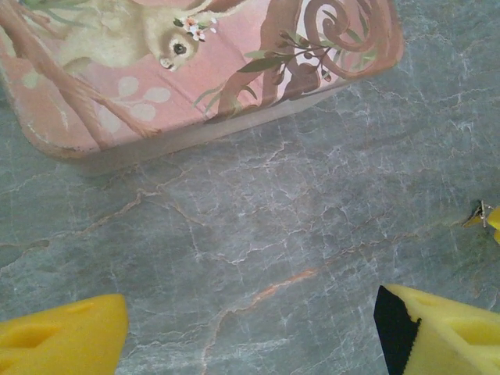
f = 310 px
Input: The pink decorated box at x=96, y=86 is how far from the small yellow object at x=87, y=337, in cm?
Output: about 7.7 cm
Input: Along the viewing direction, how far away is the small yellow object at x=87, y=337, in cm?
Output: about 7.4 cm
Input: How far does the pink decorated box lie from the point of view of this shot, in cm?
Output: about 10.2 cm
